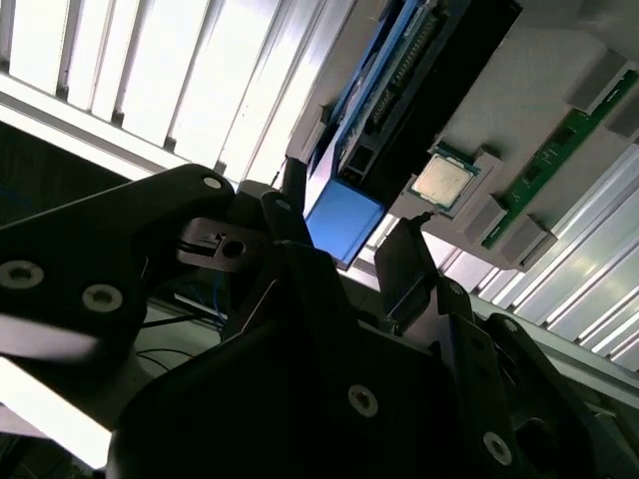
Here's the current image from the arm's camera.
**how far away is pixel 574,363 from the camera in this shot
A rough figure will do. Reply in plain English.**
0.38 m or so.

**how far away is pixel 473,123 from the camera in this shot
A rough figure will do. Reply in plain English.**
0.26 m or so.

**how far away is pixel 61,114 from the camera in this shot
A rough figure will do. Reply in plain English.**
0.28 m or so.

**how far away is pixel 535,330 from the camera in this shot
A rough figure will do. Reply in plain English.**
0.36 m or so.

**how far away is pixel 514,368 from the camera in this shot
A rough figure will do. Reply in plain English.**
0.10 m or so.

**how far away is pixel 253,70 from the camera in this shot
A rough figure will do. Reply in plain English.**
0.26 m or so.

